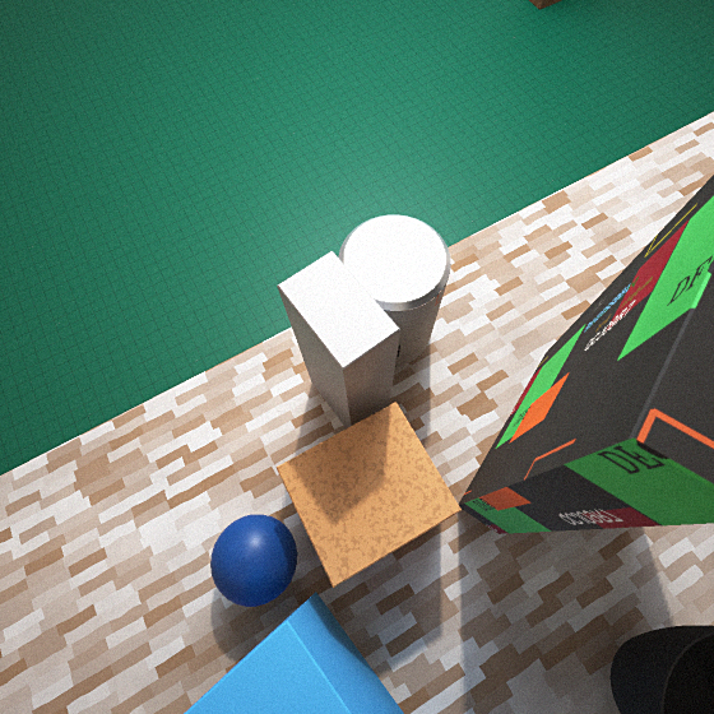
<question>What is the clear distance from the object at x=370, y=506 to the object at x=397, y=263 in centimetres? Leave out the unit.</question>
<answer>5.2</answer>
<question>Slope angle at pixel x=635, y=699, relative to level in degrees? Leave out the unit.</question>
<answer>82</answer>
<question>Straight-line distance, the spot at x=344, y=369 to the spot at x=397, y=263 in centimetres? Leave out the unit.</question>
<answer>10.5</answer>
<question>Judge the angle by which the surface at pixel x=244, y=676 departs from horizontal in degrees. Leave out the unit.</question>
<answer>0</answer>
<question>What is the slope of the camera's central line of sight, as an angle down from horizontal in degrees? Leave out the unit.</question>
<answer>68</answer>
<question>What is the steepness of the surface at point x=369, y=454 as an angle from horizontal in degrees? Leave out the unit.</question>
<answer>0</answer>
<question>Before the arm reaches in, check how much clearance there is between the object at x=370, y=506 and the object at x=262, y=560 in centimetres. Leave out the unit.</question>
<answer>1.5</answer>
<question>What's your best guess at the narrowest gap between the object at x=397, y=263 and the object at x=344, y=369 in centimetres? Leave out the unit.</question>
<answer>0.8</answer>
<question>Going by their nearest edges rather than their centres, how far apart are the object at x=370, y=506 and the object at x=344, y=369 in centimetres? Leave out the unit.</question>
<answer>1.0</answer>
